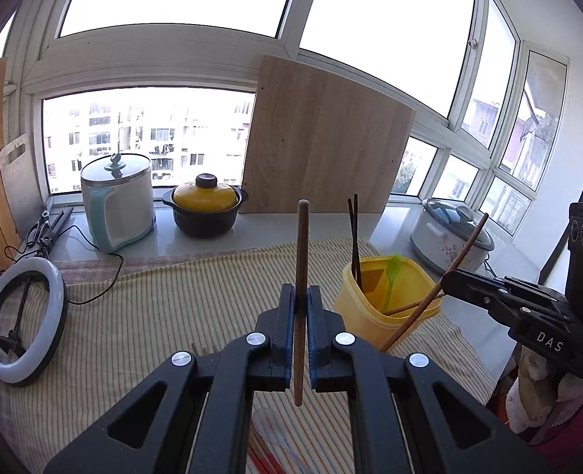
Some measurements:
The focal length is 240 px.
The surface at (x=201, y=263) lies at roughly 43.8 cm from the camera.
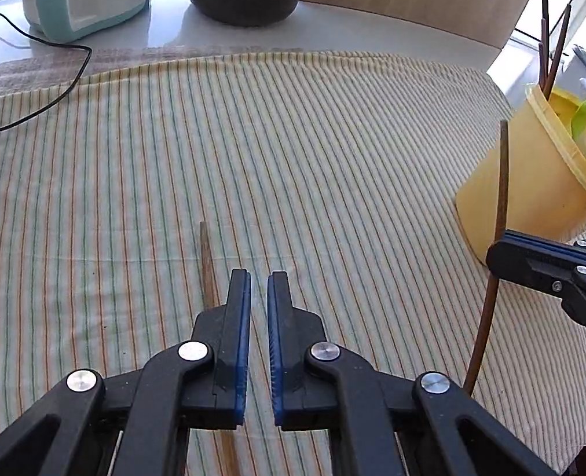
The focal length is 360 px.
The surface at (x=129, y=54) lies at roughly 30.1 cm from the camera.
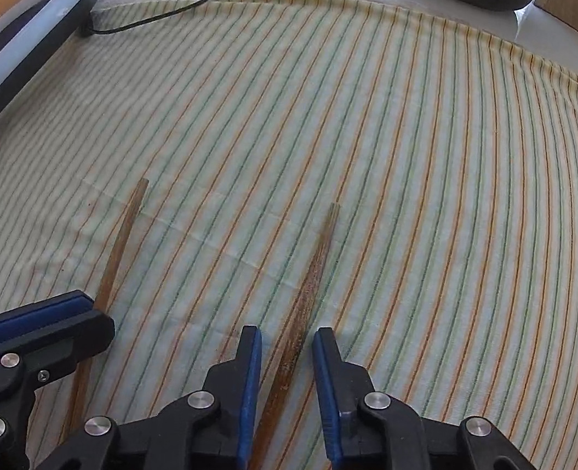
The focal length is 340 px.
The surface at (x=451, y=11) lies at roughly 22.1 cm from the camera.
